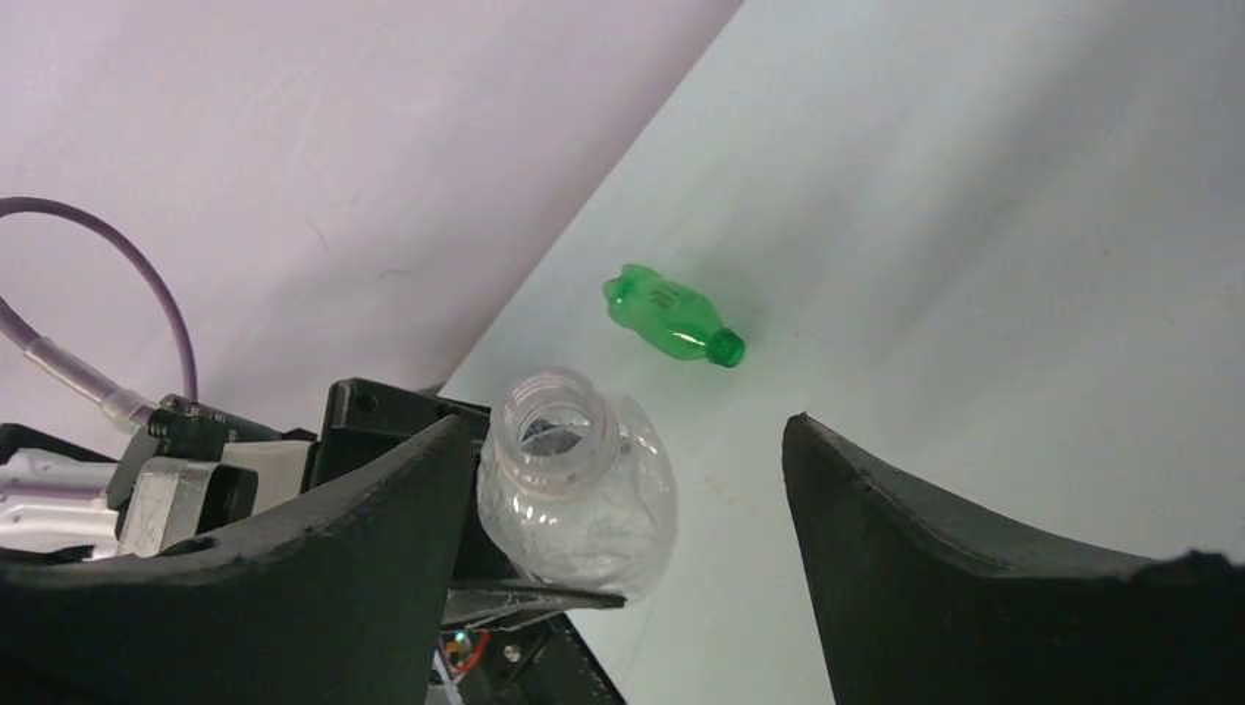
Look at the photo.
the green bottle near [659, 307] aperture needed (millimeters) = 57
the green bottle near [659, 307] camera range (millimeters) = 547
